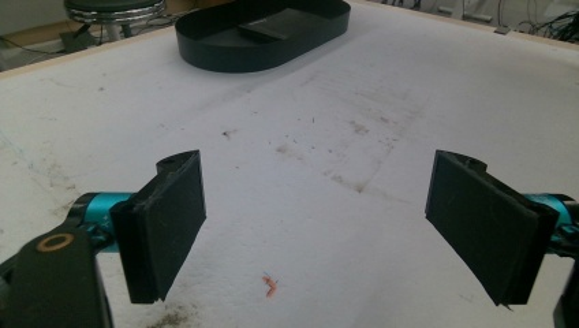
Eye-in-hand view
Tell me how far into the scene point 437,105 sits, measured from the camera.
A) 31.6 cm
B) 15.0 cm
A
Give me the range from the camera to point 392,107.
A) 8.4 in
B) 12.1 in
B
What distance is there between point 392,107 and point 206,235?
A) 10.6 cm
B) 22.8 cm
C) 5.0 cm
B
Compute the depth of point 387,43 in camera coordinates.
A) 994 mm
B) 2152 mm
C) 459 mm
C
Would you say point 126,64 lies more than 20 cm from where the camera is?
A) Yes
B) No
A
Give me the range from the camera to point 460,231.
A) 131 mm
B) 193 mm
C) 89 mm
C
